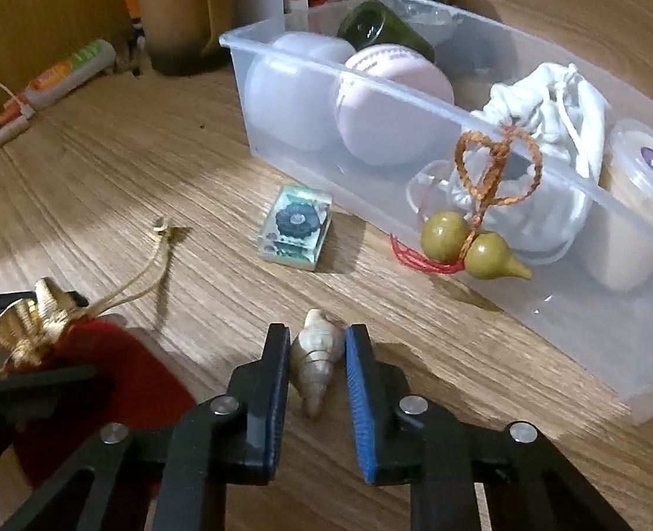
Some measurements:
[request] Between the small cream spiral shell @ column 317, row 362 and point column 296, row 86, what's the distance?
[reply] 106 mm
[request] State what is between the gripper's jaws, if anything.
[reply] A small cream spiral shell is between the jaws.
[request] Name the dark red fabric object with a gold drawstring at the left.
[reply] A drawstring pouch
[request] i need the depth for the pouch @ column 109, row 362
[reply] 107 mm
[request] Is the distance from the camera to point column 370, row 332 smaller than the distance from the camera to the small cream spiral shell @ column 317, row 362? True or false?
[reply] false
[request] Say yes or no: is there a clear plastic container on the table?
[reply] Yes, there is.
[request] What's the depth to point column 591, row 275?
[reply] 96 mm
